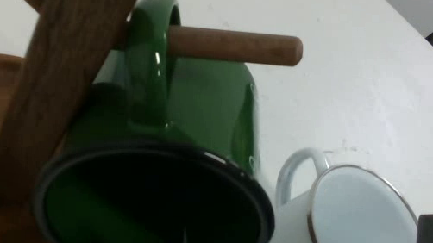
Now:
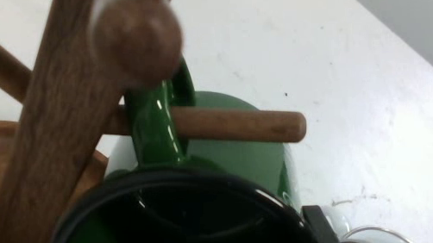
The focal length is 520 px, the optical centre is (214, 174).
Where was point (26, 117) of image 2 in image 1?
[42, 24]
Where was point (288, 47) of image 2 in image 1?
[279, 2]
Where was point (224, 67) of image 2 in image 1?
[216, 17]
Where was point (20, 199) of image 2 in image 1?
[28, 113]
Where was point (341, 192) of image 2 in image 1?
[322, 143]
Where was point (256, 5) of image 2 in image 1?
out of view
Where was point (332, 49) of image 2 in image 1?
[321, 6]
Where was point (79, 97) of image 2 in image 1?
[95, 4]
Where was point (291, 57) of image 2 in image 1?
[282, 11]
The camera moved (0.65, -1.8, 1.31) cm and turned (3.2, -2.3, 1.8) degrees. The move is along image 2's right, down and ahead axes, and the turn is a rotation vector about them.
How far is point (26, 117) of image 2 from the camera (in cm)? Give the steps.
In image 1: (42, 24)
Lens distortion: small
Corrected for the turn = (42, 24) rotated by (-3.2, 2.3, -1.8) degrees = (63, 62)
Shift in y = 62 - 117 = -55 px
Pixels from centre = 62 - 174 = -112 px
Depth = (focal length * move down - pixels from centre * move ahead) / shift = (520 * (-1.8) - (-112) * 1.31) / (-55) = (-936 - (-146.72)) / (-55) = -789.28 / (-55) = 14.4 cm
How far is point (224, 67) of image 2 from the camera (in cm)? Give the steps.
In image 1: (216, 17)
Lens distortion: small
Corrected for the turn = (216, 17) rotated by (-3.2, 2.3, -1.8) degrees = (232, 48)
Shift in y = 48 - 67 = -19 px
Pixels from centre = 48 - 174 = -126 px
Depth = (focal length * move down - pixels from centre * move ahead) / shift = (520 * (-1.8) - (-126) * 1.31) / (-19) = (-936 - (-165.06)) / (-19) = -770.94 / (-19) = 40.6 cm
